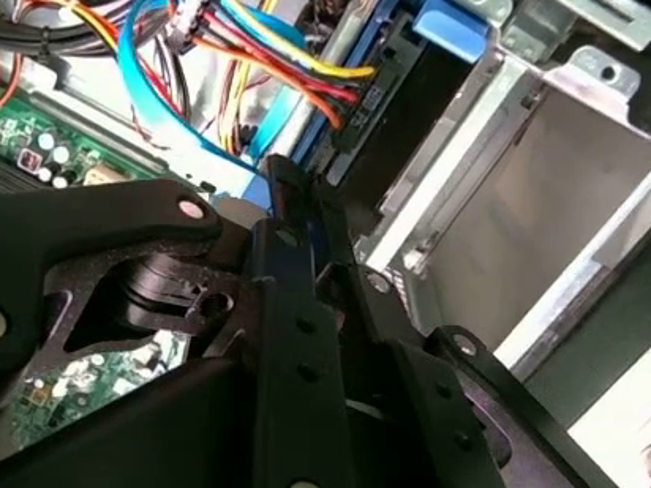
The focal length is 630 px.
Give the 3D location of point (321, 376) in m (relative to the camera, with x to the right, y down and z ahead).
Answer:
(-0.001, 0.018, 0.085)

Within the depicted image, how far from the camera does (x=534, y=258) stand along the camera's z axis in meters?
0.236

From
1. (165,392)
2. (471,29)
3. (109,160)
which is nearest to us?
(165,392)

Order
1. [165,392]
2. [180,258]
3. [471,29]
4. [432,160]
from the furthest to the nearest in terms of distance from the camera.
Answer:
1. [432,160]
2. [471,29]
3. [180,258]
4. [165,392]

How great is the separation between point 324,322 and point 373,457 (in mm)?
21

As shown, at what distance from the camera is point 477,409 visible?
0.380 ft

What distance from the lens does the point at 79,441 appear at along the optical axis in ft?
0.219

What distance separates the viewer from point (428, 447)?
0.084 meters

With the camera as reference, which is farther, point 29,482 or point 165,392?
point 165,392

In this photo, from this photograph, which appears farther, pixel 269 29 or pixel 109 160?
pixel 109 160

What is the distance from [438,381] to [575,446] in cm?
3.1

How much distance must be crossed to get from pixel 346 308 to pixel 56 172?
24.0cm

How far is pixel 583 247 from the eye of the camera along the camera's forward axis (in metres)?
0.163

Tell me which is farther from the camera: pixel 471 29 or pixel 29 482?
pixel 471 29

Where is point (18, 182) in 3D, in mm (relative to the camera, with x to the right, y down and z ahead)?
(-160, -32, 311)

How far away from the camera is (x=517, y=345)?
17.2 centimetres

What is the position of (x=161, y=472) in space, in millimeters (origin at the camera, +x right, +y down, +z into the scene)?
(-18, 26, 69)

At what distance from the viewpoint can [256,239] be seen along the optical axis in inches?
4.53

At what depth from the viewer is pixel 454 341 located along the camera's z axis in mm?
126

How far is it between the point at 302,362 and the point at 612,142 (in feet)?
0.546

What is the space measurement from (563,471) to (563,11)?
10.3 centimetres

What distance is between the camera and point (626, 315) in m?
0.161

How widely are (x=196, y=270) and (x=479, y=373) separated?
5.6cm
